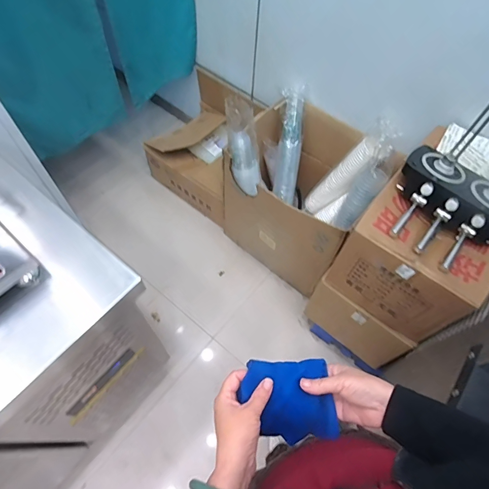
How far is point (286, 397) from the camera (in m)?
0.437
